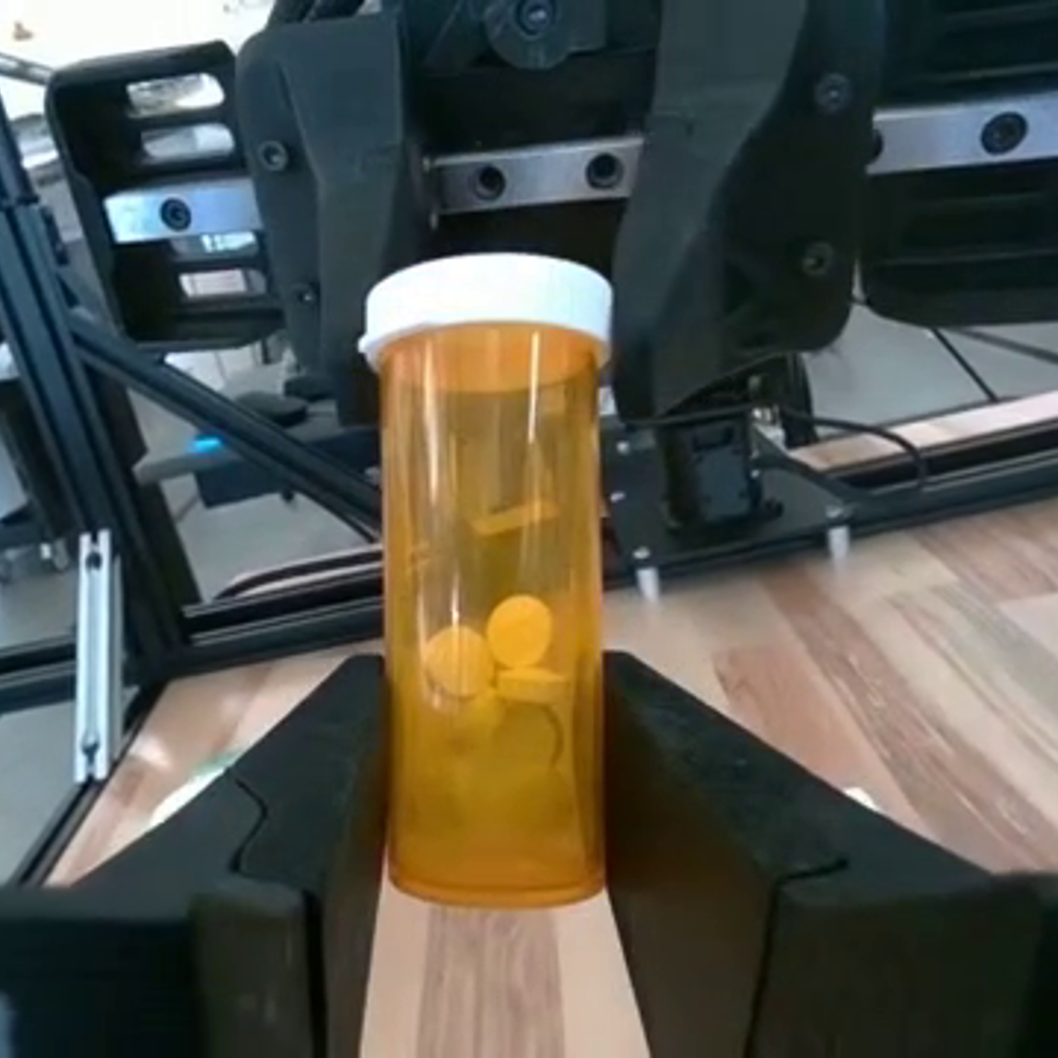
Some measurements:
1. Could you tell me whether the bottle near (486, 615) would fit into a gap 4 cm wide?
Yes
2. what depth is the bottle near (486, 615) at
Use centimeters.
~9.3 cm
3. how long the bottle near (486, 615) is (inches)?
~2.5 in
